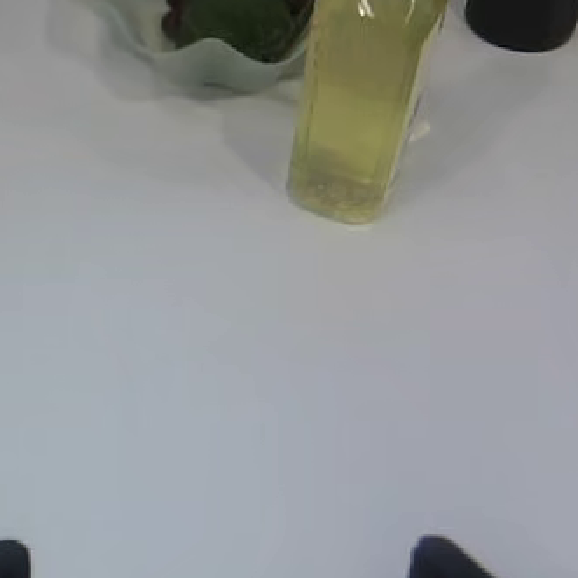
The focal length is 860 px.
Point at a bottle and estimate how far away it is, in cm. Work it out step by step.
Pixel: (374, 28)
Edge pixels: (307, 77), (414, 107)
Apparent size = √((414 − 307)² + (107 − 77)²) = 111 px
True size ≈ 5.8 cm
Depth = focal length × true size ÷ apparent size = 860 × 5.8 ÷ 111 = 44.9 cm
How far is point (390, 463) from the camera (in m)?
0.42
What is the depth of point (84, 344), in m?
0.45
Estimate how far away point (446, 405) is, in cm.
43.8
